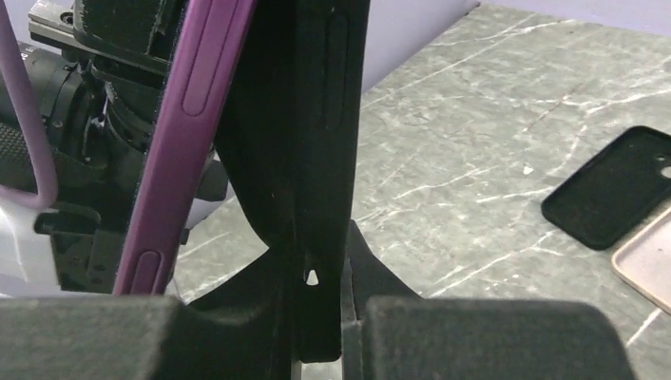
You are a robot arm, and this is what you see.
Please report the distance between the lens and point [54, 247]. Measure in cm.
22.1 cm

Point [158, 160] closer than point [103, 254]?
yes

What margin of depth does point [450, 145] have over point [54, 12], in cm?
42.3 cm

If I drew a straight line from point [450, 145] to point [103, 254], how long would it be, in cm?
43.5 cm

please estimate depth for point [351, 234]
Measure in cm.
12.8 cm

What distance separates point [71, 156] from the camera, in cm?
19.8 cm

What is the true 3D distance from point [54, 247] to point [71, 156], in cm?
5.7 cm

